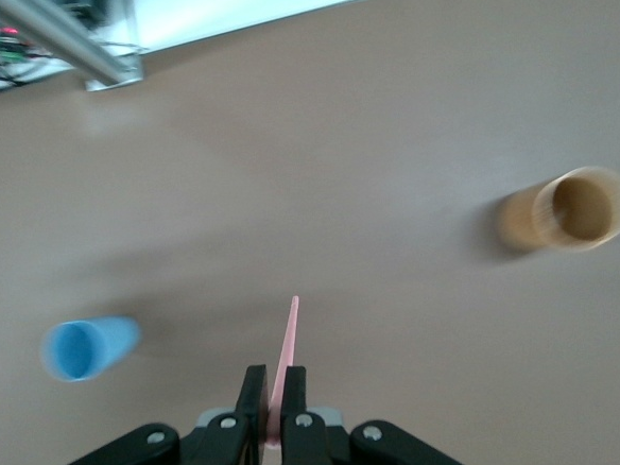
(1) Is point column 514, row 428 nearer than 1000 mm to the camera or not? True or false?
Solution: True
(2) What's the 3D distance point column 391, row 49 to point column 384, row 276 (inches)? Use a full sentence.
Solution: The Euclidean distance from point column 391, row 49 to point column 384, row 276 measures 12.1 in.
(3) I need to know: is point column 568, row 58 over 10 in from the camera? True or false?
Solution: True
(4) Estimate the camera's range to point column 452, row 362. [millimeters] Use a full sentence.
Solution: The depth of point column 452, row 362 is 545 mm.
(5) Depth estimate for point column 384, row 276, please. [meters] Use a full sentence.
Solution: The estimated depth of point column 384, row 276 from the camera is 0.558 m.
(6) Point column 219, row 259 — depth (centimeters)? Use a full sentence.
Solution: Looking through the camera, point column 219, row 259 is about 59.0 cm away.
